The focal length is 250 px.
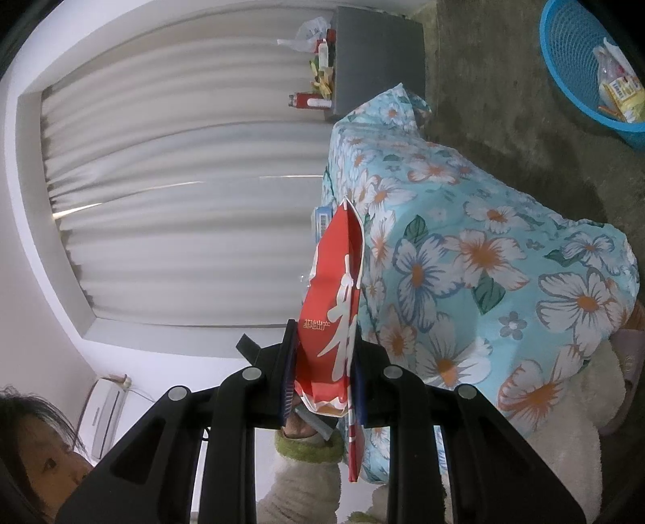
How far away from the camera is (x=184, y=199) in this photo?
1213mm

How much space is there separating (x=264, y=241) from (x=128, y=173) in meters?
0.964

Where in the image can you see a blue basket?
(585,69)

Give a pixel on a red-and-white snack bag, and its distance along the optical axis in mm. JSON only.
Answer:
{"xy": [337, 298], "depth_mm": 103}

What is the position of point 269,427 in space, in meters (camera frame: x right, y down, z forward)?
(-0.016, 0.051, 0.066)

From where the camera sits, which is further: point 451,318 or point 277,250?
point 277,250

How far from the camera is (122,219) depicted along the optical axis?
1196 millimetres

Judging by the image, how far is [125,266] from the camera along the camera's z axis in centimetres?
137.4

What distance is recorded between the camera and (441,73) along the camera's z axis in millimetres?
667

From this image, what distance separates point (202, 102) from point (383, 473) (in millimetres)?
1538

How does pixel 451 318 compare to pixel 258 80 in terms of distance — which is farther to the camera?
pixel 258 80

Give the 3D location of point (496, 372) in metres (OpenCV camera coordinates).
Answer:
(0.095, 0.057, 0.100)

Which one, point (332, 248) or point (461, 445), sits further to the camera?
point (332, 248)

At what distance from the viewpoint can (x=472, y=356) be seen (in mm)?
115

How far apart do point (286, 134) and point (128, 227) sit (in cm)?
115.2

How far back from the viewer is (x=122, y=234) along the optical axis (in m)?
1.252

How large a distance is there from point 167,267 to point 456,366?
1715mm

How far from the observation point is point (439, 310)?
0.474ft

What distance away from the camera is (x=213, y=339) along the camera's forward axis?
1646mm
